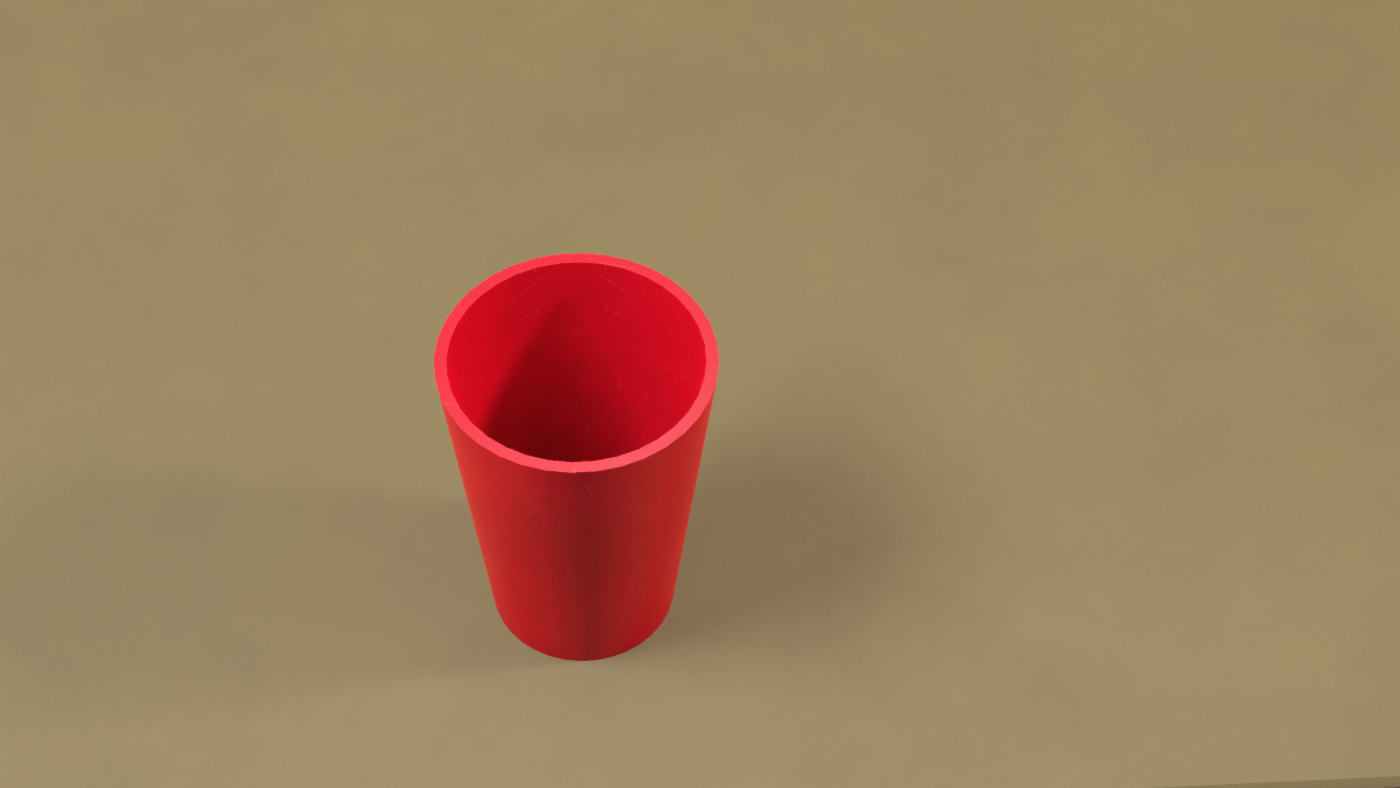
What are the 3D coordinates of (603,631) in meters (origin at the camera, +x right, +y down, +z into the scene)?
(-0.025, 0.061, 0.743)

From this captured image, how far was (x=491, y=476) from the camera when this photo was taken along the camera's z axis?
69.0 centimetres

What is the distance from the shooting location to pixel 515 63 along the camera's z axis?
0.893 m

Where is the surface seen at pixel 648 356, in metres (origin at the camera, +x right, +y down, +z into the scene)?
(-0.013, -0.009, 0.731)

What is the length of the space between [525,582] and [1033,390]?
0.169 metres

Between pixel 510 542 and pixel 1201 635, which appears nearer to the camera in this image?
pixel 510 542

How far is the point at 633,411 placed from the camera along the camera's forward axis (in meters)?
0.748

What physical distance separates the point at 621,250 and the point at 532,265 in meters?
0.131

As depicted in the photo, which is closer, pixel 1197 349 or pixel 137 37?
pixel 1197 349

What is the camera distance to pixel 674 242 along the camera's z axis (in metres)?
0.847

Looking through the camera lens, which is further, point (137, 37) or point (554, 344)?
point (137, 37)

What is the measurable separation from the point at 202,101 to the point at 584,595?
24.1 cm

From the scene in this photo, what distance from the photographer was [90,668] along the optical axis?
2.465ft

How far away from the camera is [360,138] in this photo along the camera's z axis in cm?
87.2

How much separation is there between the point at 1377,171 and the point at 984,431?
15.9 centimetres

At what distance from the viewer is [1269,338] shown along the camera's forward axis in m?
0.827

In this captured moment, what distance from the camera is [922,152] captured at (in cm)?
87.1
